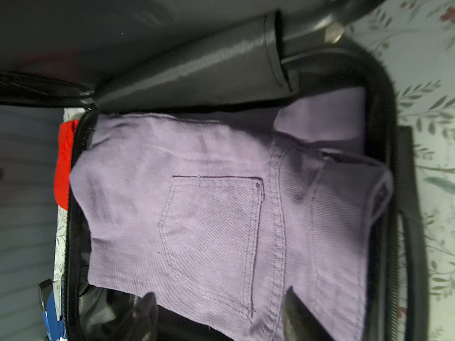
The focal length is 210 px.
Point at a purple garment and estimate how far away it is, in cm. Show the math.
Location: (226, 215)
Edge pixels: (202, 323), (242, 130)
Span in pixels = sqrt((242 - 202)^2 + (323 - 130)^2) = 197 px
Actual span ≈ 19.8 cm
Distance from the camera = focal length * actual span / span in pixels = 210 * 19.8 / 197 = 21.1 cm
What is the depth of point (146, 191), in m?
0.27
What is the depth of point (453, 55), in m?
0.18
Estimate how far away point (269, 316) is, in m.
0.18
